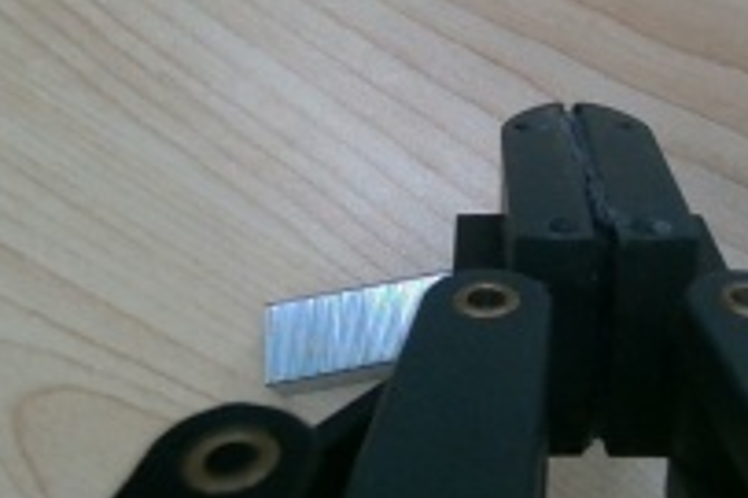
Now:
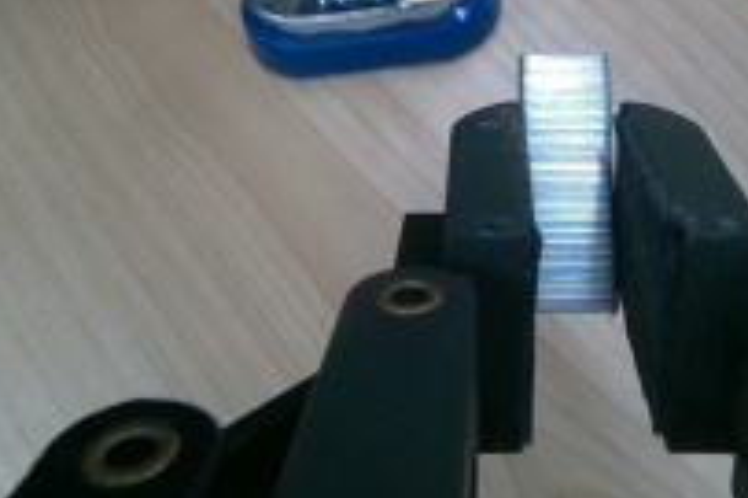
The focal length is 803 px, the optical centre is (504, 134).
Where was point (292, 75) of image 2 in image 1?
out of view
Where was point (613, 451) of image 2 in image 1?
[81, 340]
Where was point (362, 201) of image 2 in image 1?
out of view
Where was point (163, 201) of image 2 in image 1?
out of view
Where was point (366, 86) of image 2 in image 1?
out of view
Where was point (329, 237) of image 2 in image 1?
out of view
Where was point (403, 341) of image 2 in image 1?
on the gripper
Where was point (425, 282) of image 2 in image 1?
on the gripper
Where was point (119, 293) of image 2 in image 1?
out of view
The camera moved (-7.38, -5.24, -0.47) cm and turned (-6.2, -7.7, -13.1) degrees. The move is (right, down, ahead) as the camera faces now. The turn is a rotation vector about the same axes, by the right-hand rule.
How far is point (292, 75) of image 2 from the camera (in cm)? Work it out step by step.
In image 1: out of view, so can't triangulate
Depth by eye ≈ 17.9 cm
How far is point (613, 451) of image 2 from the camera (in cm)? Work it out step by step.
In image 1: (81, 340)
Lens distortion: small
Without the rotation = (81, 340) rotated by (6.2, 7.7, 13.1) degrees = (192, 160)
Shift in x = 192 - 613 = -421 px
Pixels from centre = 192 - 504 = -312 px
Depth = (focal length × move right - pixels from centre × move ahead) / shift = (803 × (-7.38) - (-312) × (-0.47)) / (-421) = (-5926.14 - 146.64) / (-421) = -6072.78 / (-421) = 14.4 cm
